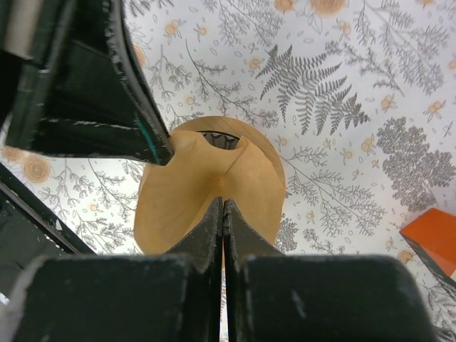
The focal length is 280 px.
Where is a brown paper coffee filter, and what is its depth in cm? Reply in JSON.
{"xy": [178, 190], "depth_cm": 18.1}
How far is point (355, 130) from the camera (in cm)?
36.6
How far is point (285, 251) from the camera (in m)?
0.391
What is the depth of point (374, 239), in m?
0.384
